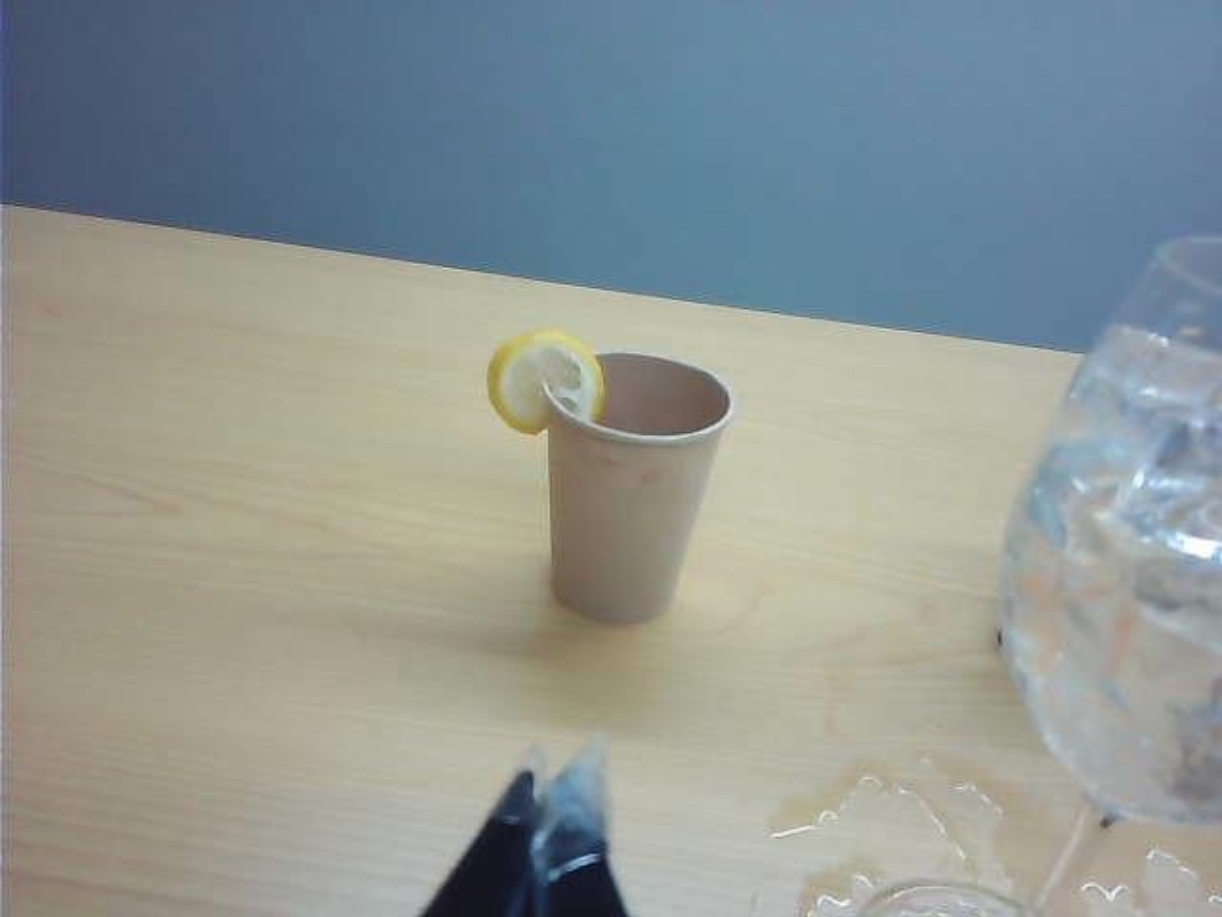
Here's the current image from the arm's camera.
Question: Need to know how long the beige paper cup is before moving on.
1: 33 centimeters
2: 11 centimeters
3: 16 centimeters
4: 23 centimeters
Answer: 2

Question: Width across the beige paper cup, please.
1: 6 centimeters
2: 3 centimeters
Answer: 1

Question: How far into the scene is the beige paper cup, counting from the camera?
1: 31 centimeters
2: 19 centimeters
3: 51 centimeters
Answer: 1

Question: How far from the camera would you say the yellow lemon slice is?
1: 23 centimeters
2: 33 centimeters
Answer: 2

